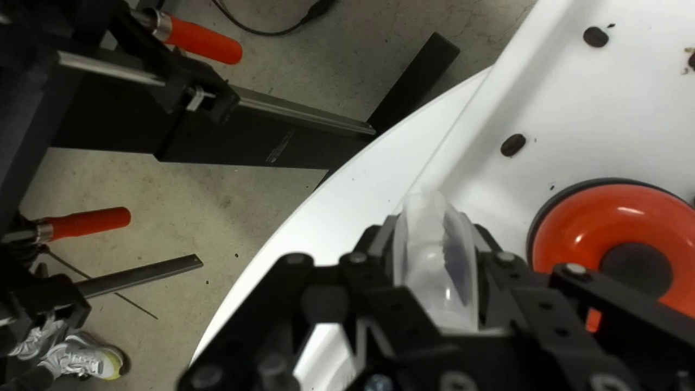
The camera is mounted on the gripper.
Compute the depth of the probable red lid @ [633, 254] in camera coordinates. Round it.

The camera is 15 centimetres from the probable red lid @ [633, 254].

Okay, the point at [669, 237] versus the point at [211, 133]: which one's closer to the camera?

The point at [669, 237] is closer.

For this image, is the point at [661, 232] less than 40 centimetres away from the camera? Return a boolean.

true

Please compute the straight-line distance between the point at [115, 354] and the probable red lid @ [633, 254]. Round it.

That's roughly 154 centimetres.

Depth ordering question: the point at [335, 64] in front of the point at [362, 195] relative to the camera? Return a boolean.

false

